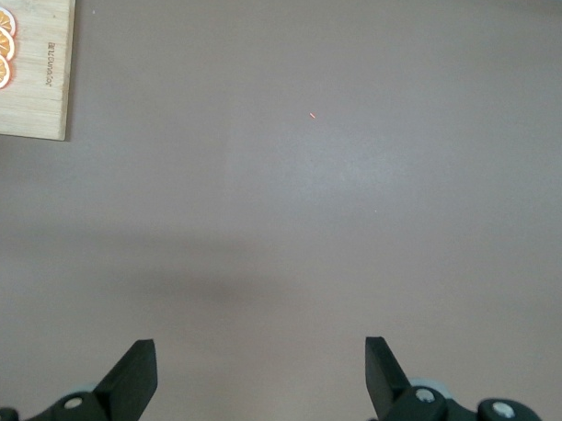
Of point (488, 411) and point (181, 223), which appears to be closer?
point (488, 411)

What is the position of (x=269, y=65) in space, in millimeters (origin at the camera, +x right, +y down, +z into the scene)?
(-20, -245, 603)

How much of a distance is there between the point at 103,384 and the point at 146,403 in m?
0.028

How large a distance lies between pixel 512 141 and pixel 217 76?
52.0 cm

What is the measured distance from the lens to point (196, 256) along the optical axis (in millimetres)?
617

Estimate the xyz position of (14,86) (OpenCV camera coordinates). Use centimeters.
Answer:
(-44.2, -20.5, 59.0)

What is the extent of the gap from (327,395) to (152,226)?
1.414 feet

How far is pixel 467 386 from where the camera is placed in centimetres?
62.8

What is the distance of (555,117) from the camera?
606 mm

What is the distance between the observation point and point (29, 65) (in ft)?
1.932

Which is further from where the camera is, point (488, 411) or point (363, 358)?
point (363, 358)

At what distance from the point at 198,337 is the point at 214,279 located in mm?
108

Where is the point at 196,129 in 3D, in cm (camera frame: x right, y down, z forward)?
(-14.4, -13.8, 60.7)

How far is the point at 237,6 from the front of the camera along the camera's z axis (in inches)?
23.56

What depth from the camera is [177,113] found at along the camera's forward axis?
606 millimetres

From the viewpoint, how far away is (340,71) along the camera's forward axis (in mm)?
603

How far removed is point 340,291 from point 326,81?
36.3cm

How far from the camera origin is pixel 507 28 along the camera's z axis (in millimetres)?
600

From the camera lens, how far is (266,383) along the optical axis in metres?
0.628

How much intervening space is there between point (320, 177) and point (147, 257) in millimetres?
329

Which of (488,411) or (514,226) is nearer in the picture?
(488,411)
